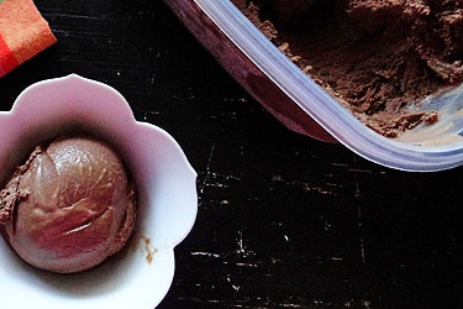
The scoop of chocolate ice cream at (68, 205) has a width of 61 millimetres.
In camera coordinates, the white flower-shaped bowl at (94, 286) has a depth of 502 millimetres.
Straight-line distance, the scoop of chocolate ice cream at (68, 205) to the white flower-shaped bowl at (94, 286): 41 millimetres.
